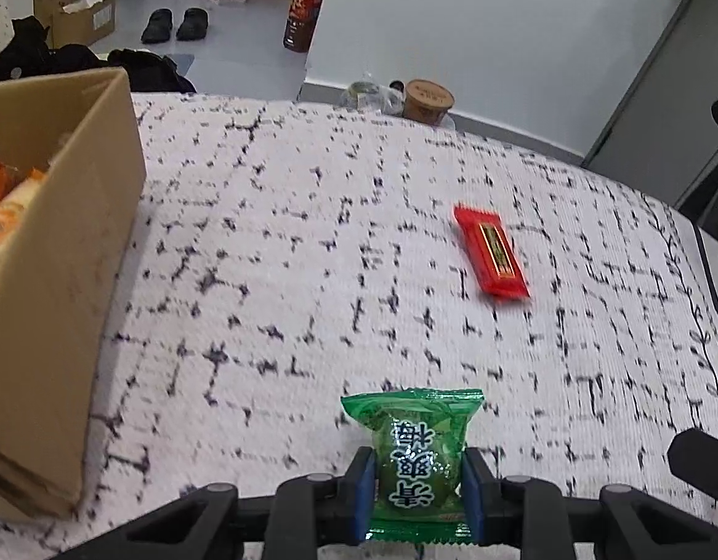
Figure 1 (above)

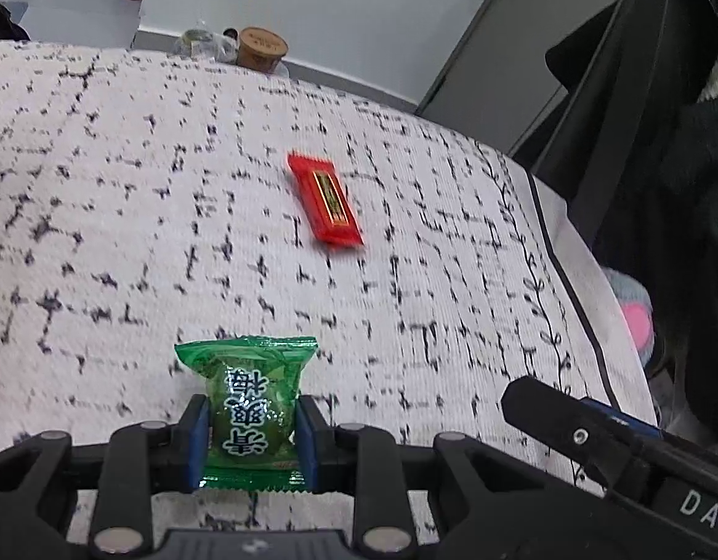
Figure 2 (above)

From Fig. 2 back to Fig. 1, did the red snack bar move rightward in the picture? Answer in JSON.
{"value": "yes"}

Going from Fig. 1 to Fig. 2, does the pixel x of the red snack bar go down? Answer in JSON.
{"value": "yes"}

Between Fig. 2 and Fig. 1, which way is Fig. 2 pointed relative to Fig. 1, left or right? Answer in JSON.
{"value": "right"}

